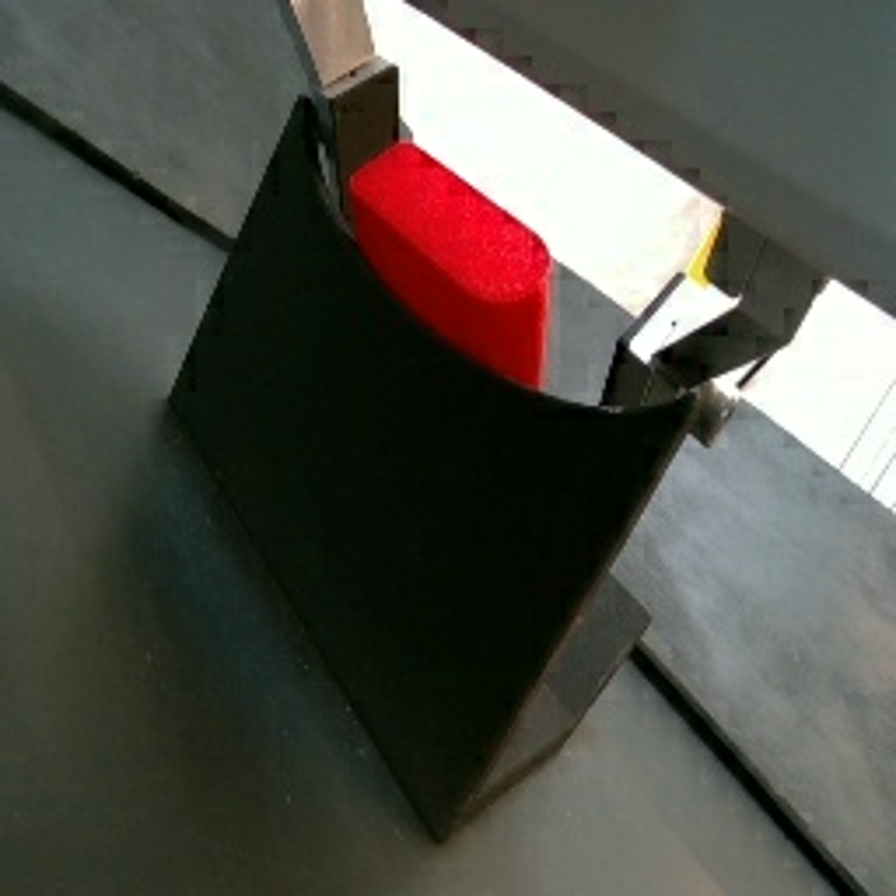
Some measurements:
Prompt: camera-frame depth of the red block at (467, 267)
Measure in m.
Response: 0.111

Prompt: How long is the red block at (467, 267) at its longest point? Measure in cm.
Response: 5.3

